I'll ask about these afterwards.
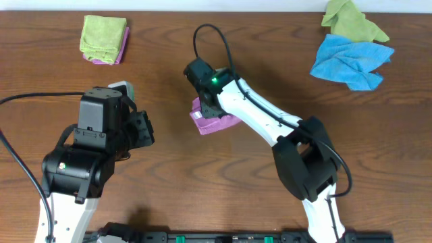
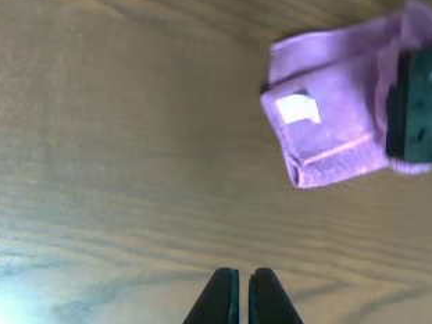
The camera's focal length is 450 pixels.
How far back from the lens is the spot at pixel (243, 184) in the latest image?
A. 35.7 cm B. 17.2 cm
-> A.
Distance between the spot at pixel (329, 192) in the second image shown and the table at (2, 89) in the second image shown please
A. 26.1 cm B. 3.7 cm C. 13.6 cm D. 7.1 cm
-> A.
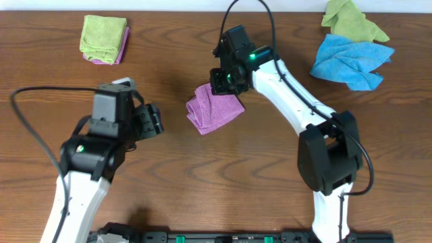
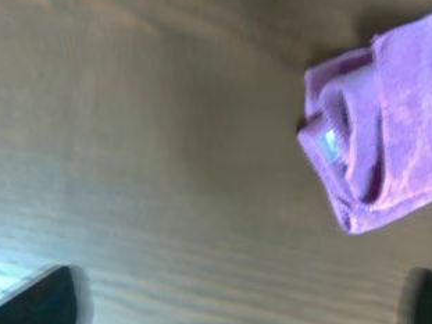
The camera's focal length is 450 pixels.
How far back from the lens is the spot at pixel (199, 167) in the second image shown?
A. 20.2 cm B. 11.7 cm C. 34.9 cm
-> C.
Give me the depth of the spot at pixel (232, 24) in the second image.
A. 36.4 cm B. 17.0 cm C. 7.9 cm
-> A.
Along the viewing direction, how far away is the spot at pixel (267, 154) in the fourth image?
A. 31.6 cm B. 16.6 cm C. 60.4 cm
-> A.
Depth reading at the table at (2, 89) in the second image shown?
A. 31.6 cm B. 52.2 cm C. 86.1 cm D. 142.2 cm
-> A.
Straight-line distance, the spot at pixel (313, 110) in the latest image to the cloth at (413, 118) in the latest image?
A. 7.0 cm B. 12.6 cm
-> A.
